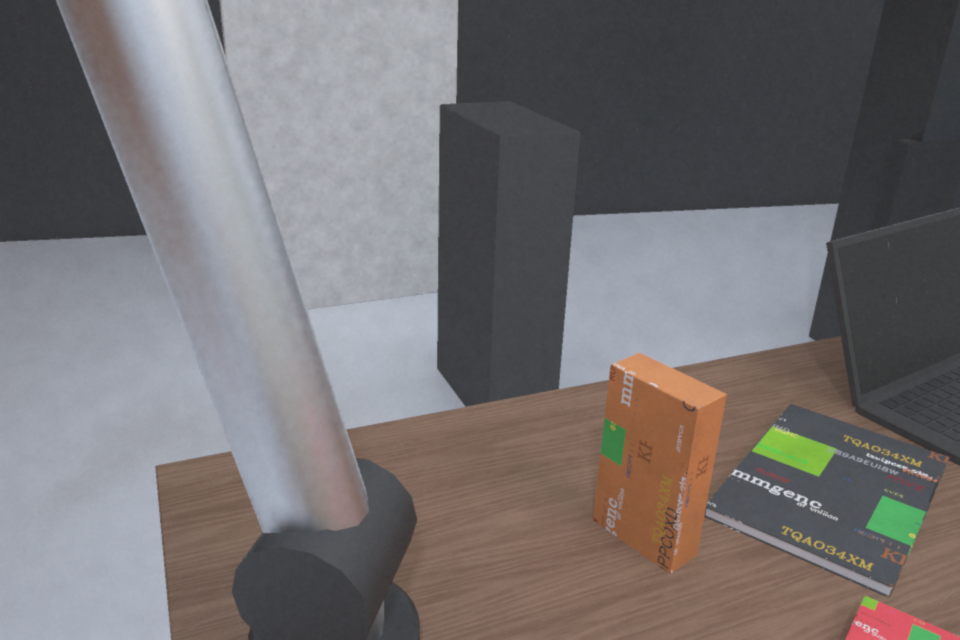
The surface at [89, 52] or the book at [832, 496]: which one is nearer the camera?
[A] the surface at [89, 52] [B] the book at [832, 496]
[A]
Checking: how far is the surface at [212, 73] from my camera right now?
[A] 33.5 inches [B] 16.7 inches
[B]
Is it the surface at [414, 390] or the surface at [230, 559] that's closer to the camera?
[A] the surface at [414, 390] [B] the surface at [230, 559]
[B]
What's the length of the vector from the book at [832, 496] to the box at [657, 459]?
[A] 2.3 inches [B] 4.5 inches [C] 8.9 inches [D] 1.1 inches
[C]
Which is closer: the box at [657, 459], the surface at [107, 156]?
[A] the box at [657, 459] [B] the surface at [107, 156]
[A]
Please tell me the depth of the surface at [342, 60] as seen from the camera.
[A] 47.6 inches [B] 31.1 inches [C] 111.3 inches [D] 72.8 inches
[C]
